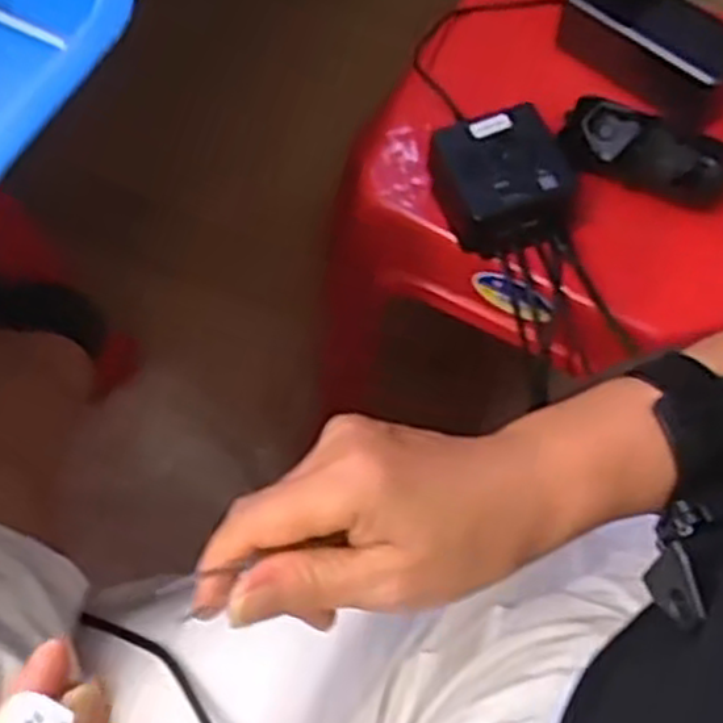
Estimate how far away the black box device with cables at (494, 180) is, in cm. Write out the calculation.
Edges: (477, 117), (531, 245)
Physical size: about 8.9 cm
Size in the image = sqrt((531 - 477)^2 + (245 - 117)^2) = 139 px
Focal length: about 990 px
Depth = focal length * physical size / size in the image = 990 * 8.9 / 139 = 63.4 cm
